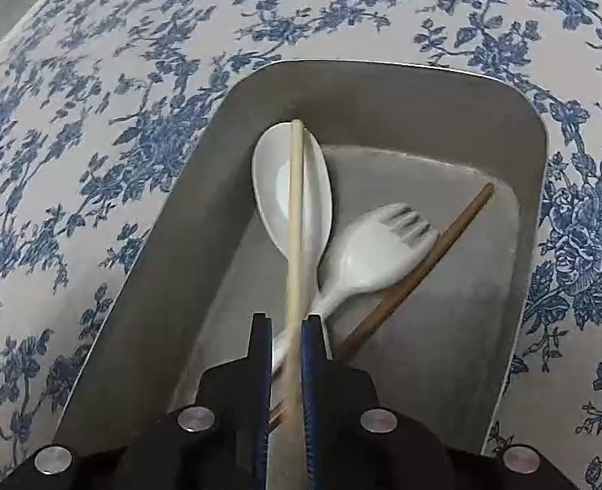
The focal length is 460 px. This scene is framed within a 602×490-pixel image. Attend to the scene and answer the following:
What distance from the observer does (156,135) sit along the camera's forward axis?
0.262m

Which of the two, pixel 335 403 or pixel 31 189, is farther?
pixel 31 189

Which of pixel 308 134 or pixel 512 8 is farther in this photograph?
pixel 512 8

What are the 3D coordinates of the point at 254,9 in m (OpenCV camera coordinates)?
(-0.033, -0.168, 0.298)

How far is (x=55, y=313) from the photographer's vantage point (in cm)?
22.2

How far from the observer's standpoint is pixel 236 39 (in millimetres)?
286

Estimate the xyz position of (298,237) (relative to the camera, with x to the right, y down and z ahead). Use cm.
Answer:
(-0.1, -0.3, 17.7)

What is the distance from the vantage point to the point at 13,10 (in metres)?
0.508

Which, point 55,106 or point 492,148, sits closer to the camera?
point 492,148

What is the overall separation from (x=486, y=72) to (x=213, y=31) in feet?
0.627

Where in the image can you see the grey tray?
(527, 192)

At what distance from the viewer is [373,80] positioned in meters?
0.169

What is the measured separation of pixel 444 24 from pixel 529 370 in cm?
19.6

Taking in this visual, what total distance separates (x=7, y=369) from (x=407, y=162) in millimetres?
238

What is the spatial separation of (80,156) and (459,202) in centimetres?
23.4

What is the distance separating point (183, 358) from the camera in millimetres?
185

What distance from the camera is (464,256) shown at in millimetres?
173

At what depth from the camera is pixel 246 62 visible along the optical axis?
0.264m
